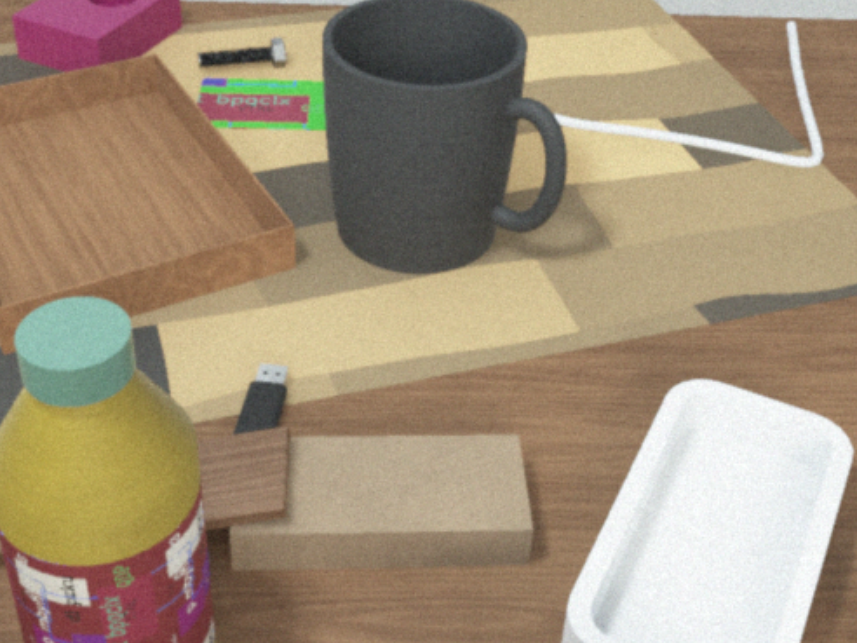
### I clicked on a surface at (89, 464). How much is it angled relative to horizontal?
60°

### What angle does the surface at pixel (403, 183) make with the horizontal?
86°

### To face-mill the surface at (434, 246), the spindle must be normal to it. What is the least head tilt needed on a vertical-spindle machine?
84°

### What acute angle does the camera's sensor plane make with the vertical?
40°

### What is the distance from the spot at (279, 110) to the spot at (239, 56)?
5 cm

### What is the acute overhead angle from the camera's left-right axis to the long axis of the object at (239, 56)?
16°

